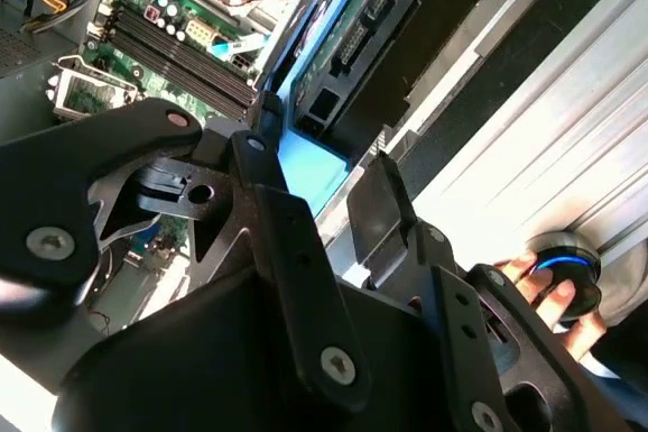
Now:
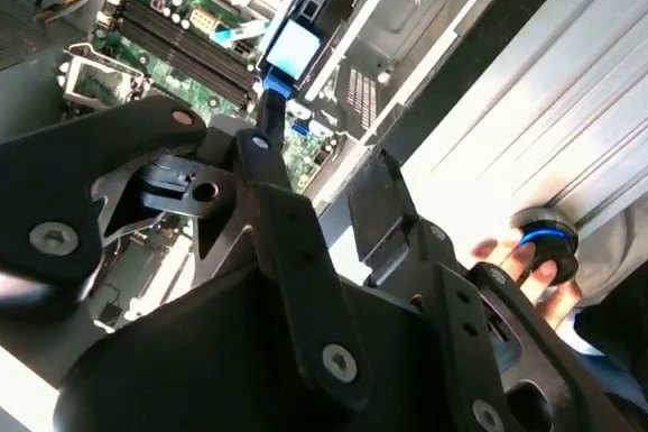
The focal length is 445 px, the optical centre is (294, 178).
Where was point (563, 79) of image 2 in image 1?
[587, 95]
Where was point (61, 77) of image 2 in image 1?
[50, 91]
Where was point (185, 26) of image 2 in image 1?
[181, 38]
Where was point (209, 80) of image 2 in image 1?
[206, 94]
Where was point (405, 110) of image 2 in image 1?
[417, 139]
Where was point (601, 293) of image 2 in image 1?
[620, 315]
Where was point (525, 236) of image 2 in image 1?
[542, 261]
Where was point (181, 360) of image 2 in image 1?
on the gripper
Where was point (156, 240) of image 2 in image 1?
[150, 262]
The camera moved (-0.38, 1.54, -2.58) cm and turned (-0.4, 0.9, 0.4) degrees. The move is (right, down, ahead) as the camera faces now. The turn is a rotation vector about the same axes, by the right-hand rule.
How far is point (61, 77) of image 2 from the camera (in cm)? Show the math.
Match in image 1: (50, 91)
Lens distortion: small
Without the rotation = (50, 91) rotated by (0.4, -0.9, -0.4) degrees = (40, 89)
Shift in x = 40 - 61 = -21 px
Pixels from centre = 40 - 294 = -254 px
Depth = (focal length × move right - pixels from centre × move ahead) / shift = (445 × (-0.38) - (-254) × (-2.58)) / (-21) = (-169.1 - 655.32) / (-21) = -824.42 / (-21) = 39.3 cm
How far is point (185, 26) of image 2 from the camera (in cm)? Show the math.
Match in image 1: (181, 38)
Lens distortion: small
Without the rotation = (181, 38) rotated by (0.4, -0.9, -0.4) degrees = (172, 35)
Shift in x = 172 - 185 = -13 px
Pixels from centre = 172 - 294 = -122 px
Depth = (focal length × move right - pixels from centre × move ahead) / shift = (445 × (-0.38) - (-122) × (-2.58)) / (-13) = (-169.1 - 314.76) / (-13) = -483.86 / (-13) = 37.2 cm
